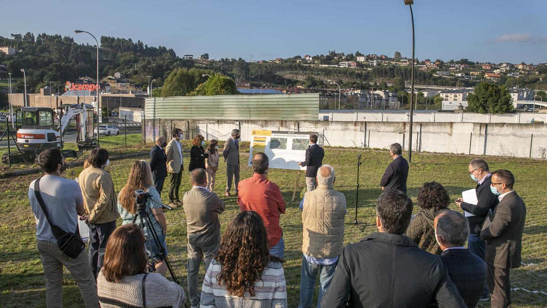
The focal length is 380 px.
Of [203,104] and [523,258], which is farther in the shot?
[203,104]

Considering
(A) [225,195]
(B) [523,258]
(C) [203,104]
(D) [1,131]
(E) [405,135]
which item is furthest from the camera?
(D) [1,131]

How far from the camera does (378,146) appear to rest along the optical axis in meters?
21.7

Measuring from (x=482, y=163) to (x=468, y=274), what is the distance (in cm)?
300

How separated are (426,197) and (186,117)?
24.9 metres

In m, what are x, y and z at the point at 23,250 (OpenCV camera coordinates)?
(-4.50, 1.74, 6.85)

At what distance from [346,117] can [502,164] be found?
74.7 feet

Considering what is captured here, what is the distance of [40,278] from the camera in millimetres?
5719

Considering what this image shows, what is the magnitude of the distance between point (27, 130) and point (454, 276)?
70.4 ft

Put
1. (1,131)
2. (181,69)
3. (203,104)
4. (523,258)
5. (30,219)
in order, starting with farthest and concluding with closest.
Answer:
(181,69), (1,131), (203,104), (30,219), (523,258)

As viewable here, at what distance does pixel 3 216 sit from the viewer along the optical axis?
9055 millimetres

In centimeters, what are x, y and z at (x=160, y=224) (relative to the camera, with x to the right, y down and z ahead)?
(-142, 89, 479)

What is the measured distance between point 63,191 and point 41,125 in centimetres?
1971

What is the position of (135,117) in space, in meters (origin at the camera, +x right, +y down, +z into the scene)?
(-24.78, -6.63, 68.31)

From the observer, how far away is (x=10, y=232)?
7.86m

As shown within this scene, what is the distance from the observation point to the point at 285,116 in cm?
2430

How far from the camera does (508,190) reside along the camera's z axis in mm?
4488

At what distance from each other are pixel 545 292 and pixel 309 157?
5.26 m

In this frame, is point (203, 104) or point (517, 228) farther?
point (203, 104)

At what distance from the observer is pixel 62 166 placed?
4.28m

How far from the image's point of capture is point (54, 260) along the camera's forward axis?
14.0 feet

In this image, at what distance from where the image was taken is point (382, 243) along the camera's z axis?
8.16 feet
